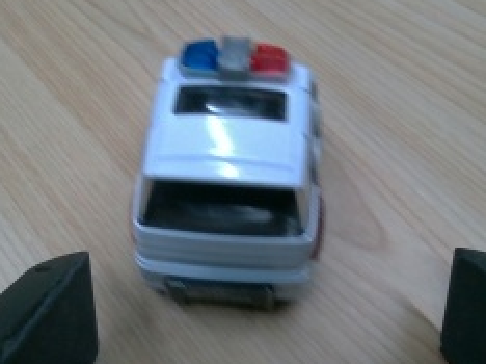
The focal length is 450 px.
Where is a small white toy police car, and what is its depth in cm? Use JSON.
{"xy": [229, 182], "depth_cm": 8.1}
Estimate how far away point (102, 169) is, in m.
0.127
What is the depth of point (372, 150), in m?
0.131
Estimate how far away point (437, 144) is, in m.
0.132
